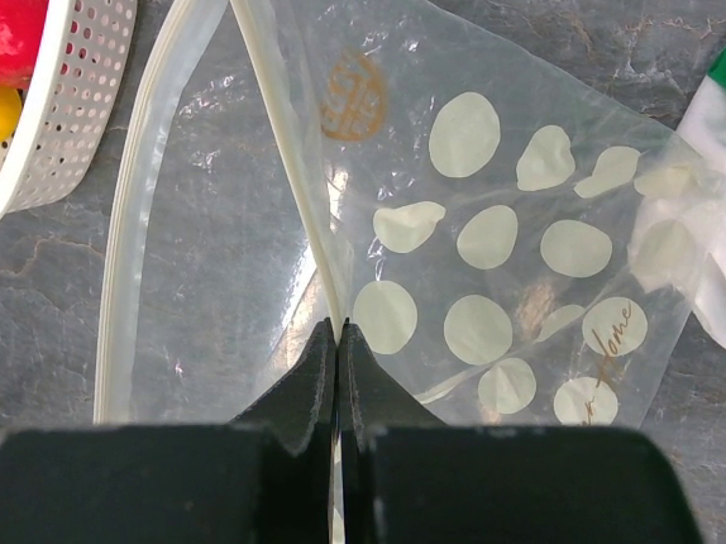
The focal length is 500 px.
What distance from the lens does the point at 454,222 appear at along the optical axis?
0.296 metres

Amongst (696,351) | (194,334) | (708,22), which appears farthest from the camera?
(194,334)

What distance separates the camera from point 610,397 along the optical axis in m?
0.291

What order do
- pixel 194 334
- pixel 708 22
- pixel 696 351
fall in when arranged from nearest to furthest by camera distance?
pixel 708 22 → pixel 696 351 → pixel 194 334

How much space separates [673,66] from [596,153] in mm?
57

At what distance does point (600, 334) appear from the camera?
11.28 inches

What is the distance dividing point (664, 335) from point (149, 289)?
327 mm

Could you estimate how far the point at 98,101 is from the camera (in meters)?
0.308

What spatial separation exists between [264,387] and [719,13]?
1.103ft

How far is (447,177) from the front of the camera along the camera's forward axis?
11.50 inches

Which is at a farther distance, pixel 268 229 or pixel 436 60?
pixel 268 229

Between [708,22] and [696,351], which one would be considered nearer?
[708,22]

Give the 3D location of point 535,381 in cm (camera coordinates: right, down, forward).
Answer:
(10.2, 6.5, 29.8)

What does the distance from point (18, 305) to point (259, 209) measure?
23.0cm

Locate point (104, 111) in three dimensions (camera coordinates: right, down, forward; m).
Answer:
(-0.173, -0.107, 0.321)

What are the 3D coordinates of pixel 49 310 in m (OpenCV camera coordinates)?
(-0.246, 0.030, 0.378)

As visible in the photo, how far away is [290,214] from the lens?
12.55 inches

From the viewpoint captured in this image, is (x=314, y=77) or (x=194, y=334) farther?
(x=194, y=334)

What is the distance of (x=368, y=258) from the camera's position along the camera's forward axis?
305 mm

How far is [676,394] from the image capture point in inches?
11.19

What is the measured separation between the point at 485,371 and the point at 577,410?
57 millimetres

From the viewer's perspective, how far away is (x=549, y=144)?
10.97 inches

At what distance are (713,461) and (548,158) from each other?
0.195 m
